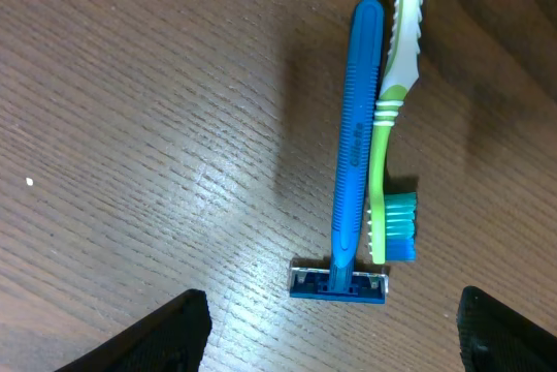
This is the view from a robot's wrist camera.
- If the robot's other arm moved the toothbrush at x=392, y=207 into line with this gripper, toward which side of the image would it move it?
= left
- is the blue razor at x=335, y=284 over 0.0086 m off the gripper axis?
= yes
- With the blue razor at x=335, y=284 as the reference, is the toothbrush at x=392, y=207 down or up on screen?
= up
